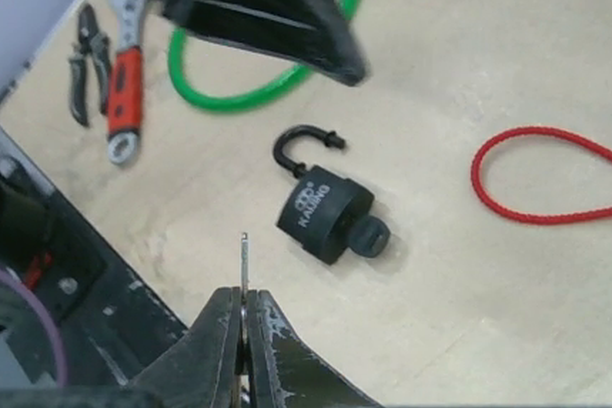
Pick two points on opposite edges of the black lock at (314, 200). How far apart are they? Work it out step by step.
Real size ≈ 5.9 cm
Opposite edges: (279, 219), (354, 181)
Size in pixels = √((354 - 279)² + (219 - 181)²) = 84 px
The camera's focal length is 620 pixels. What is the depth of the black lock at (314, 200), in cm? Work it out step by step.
Distance from the camera = focal length × real size / size in pixels = 620 × 5.9 / 84 = 43.5 cm
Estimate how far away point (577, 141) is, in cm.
36.7
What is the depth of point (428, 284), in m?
0.38
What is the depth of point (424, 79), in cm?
44.5
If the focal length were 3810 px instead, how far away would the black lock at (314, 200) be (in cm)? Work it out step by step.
Distance from the camera = focal length × real size / size in pixels = 3810 × 5.9 / 84 = 267.6 cm
